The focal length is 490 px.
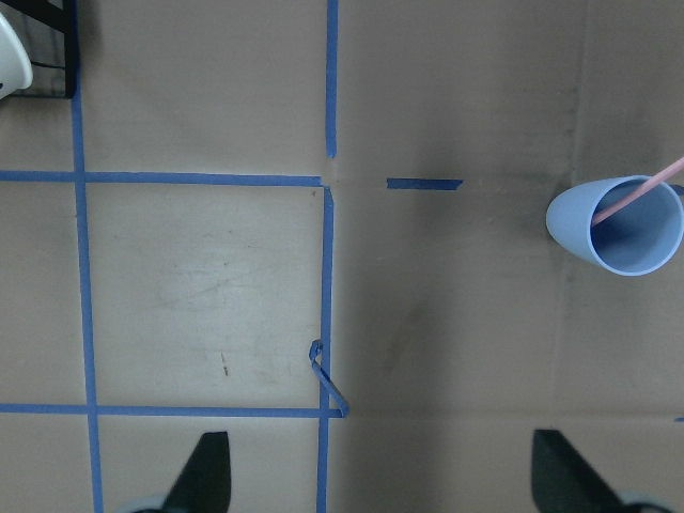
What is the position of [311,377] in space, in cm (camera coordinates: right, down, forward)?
(-3.6, 12.5, 50.7)

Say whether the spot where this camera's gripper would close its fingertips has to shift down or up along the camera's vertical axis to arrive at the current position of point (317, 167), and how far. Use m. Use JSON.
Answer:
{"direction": "up", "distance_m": 0.143}

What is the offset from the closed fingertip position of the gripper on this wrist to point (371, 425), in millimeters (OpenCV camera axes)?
(14, 119, 356)

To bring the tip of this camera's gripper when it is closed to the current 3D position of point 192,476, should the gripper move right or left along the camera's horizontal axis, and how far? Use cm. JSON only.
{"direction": "left", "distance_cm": 4.9}

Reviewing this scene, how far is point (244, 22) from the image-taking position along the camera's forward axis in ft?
1.48

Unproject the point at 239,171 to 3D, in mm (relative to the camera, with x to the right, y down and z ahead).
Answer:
(-102, -81, 473)

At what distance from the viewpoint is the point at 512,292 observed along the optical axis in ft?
1.63

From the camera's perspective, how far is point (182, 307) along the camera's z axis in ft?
1.62

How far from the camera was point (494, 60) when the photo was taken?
46.1cm

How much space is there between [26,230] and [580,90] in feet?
1.80

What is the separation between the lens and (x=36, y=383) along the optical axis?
0.50 meters

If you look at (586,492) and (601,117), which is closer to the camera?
(586,492)

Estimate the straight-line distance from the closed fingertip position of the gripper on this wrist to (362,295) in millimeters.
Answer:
334

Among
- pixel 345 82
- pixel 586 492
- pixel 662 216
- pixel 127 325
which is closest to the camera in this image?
pixel 586 492

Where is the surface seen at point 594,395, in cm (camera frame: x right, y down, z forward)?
(25.9, 14.7, 51.6)

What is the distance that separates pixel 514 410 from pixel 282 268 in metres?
0.28

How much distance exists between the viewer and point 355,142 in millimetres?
471

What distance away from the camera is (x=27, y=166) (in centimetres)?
46.8

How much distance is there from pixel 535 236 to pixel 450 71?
0.591 ft

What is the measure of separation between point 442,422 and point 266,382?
0.619ft

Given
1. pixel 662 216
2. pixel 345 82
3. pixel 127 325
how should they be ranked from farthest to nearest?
pixel 127 325
pixel 345 82
pixel 662 216

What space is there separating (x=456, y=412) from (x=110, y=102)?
458 millimetres

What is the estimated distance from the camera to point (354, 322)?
0.50 metres

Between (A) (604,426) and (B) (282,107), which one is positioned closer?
(B) (282,107)

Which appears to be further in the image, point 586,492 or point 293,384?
point 293,384

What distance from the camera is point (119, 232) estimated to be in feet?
1.57

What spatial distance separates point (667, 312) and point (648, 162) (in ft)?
0.51
